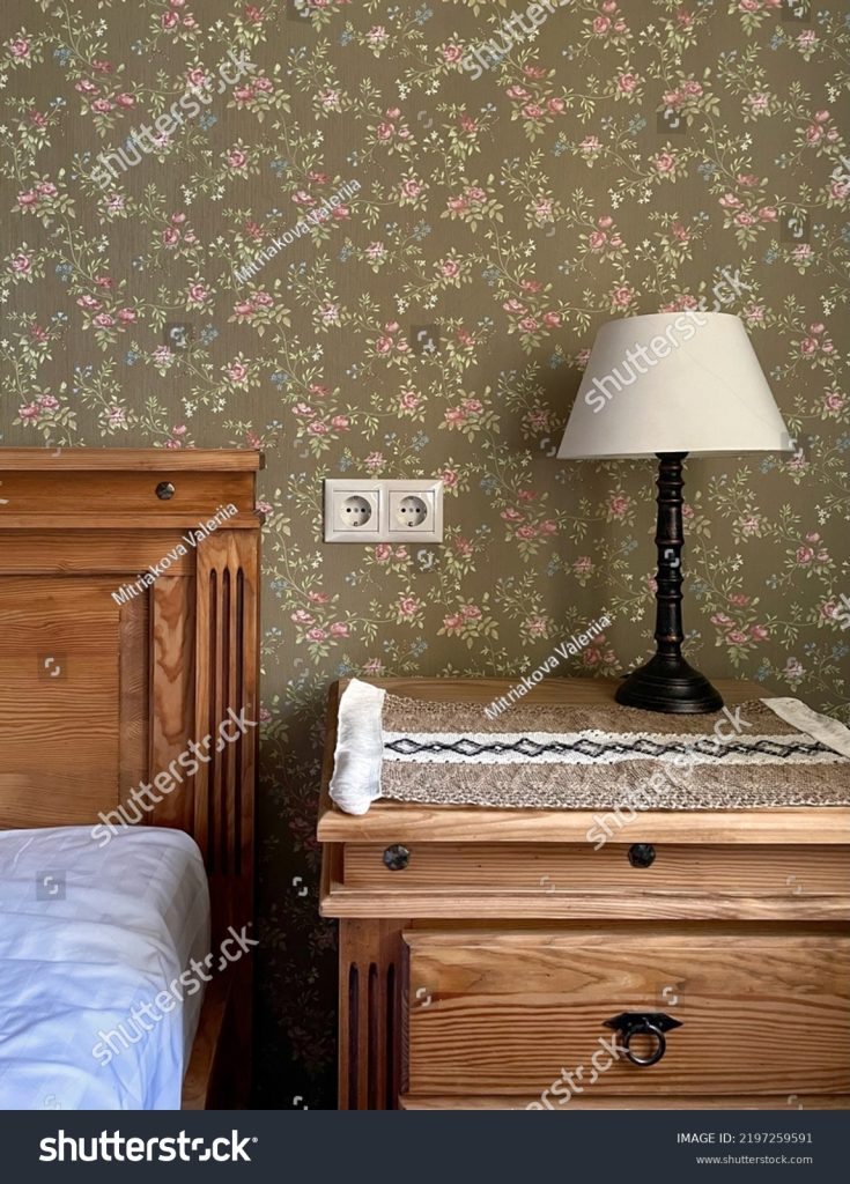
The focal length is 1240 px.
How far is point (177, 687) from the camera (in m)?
1.638
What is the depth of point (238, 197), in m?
1.647
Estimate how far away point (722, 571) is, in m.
1.715
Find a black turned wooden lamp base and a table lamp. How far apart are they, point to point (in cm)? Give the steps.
Black turned wooden lamp base: pixel (669, 633), depth ≈ 151.4 cm
Table lamp: pixel (671, 424), depth ≈ 139.5 cm
Offset across the image ≈ 24.0 cm
Depth offset = 151.4 - 139.5 = 11.9 cm
Distance = √(offset across the image² + depth offset²) = √(24.0² + 11.9²) = 26.8 cm
